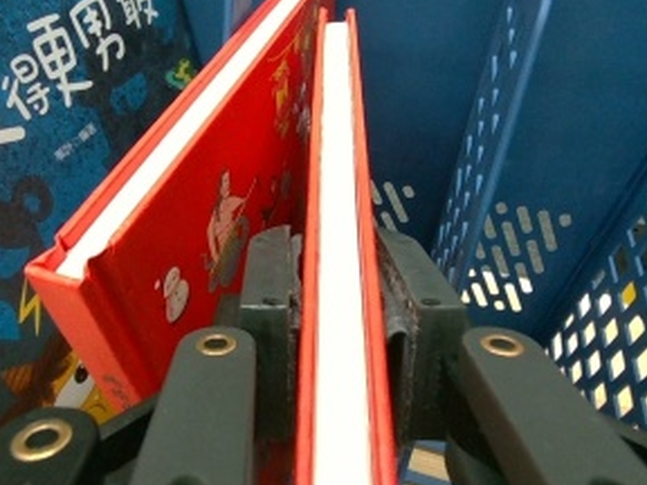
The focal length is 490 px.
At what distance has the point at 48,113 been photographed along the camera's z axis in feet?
0.528

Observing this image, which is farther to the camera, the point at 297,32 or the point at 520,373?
the point at 297,32

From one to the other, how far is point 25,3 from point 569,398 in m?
0.179

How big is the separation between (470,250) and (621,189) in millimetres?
135

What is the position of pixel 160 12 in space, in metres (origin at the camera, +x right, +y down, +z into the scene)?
(-0.073, -0.103, 0.210)

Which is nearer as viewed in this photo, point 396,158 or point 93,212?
point 93,212

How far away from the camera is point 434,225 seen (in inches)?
11.12

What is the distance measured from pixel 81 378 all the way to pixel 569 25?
241 mm

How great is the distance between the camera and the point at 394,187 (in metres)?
0.273

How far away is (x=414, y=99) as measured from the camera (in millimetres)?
234

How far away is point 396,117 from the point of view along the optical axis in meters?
0.242

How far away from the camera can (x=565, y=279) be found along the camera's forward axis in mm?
291

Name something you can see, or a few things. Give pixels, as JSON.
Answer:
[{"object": "thin red hardcover book", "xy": [335, 191]}]

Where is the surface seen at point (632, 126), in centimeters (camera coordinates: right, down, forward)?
(13.4, -5.1, 22.1)

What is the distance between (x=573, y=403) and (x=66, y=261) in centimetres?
7.5

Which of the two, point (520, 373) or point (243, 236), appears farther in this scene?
point (243, 236)

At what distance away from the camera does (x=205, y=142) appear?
0.106 metres

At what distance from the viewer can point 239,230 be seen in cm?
12.3
